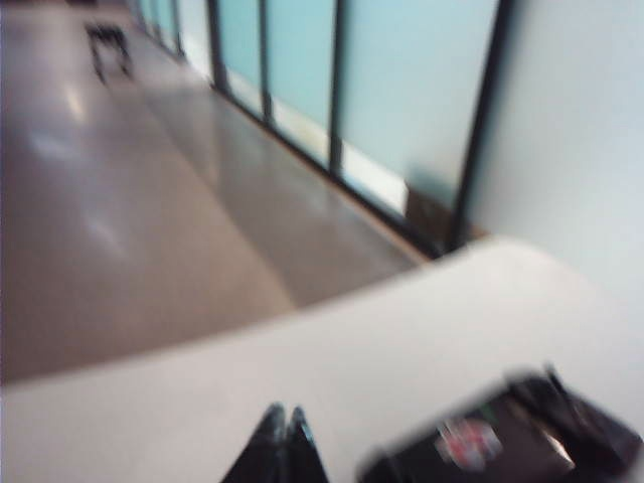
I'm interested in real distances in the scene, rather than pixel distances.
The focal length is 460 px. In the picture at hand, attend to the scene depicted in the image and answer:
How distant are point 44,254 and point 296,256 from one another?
1.062m

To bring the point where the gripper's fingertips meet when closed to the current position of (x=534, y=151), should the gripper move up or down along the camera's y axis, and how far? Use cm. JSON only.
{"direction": "up", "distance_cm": 33.3}

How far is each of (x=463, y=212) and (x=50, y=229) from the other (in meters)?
1.843

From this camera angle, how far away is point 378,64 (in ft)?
7.233

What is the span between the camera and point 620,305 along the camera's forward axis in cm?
56.7

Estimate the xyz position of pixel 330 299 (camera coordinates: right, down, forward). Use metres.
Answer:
(0.000, 0.223, 1.798)

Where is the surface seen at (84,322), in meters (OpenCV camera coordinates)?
(-0.859, 0.278, 1.602)

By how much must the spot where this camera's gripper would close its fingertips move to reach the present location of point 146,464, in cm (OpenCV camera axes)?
(-13.1, 13.2, 25.6)

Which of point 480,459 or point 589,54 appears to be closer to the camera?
point 480,459

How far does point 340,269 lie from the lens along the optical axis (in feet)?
6.530

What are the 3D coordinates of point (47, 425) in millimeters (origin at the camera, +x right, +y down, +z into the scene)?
(-231, 149, 374)

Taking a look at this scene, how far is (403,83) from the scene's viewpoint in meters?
2.075

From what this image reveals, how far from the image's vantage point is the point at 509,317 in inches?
21.01

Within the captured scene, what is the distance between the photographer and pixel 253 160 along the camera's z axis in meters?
3.051

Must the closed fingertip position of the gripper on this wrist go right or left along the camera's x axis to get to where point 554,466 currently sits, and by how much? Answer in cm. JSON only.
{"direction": "right", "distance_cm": 17.5}

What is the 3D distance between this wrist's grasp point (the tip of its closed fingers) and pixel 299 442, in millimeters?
12

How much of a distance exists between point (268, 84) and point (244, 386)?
131.60 inches

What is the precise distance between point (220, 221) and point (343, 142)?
2.840ft

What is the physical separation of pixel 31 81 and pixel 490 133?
4.508 m

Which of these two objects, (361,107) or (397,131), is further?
(361,107)

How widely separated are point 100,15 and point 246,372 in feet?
27.131

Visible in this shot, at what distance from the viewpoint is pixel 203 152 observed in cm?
309.4

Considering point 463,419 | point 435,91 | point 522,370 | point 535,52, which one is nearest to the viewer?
point 463,419

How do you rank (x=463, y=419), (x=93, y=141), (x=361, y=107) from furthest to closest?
(x=93, y=141) → (x=361, y=107) → (x=463, y=419)

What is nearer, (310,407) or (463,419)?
(463,419)

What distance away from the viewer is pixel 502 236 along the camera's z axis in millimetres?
1679

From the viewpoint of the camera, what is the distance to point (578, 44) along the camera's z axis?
1280 millimetres
